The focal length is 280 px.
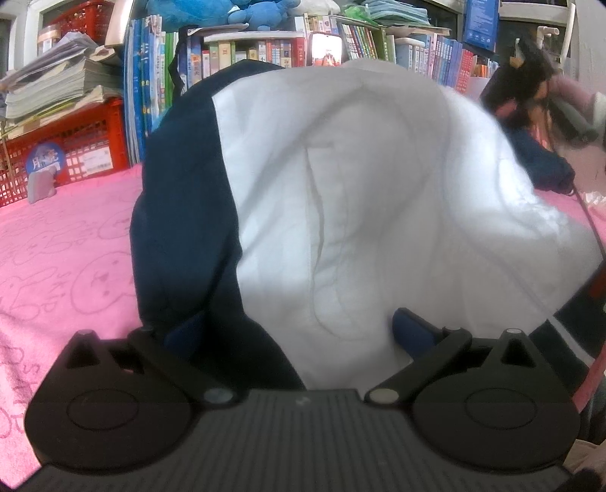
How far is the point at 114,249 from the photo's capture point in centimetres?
21.1

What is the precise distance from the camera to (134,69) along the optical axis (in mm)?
355

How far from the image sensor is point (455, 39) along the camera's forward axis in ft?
1.820

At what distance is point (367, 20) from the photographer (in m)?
0.514

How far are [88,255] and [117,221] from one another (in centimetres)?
6.4

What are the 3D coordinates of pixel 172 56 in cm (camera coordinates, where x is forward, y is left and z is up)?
(38.3, 23.3, 33.8)

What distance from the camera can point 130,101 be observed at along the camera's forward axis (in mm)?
379

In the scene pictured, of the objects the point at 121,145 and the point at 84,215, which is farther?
the point at 121,145

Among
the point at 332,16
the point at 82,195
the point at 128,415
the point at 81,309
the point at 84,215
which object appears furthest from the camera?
the point at 332,16

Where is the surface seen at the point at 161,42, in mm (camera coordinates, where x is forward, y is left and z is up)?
(353, 247, 355)

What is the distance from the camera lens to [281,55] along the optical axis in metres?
0.468

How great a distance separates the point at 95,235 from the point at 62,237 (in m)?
0.057

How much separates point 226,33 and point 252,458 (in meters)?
0.579

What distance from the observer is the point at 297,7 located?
447 millimetres

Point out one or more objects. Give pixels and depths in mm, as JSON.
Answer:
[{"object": "pink bed cover", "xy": [68, 246], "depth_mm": 214}, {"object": "red crate", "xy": [76, 144], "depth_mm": 359}]

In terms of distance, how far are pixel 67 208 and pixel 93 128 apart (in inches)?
6.63

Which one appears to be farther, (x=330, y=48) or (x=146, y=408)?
(x=330, y=48)

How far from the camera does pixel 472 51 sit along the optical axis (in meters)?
0.553
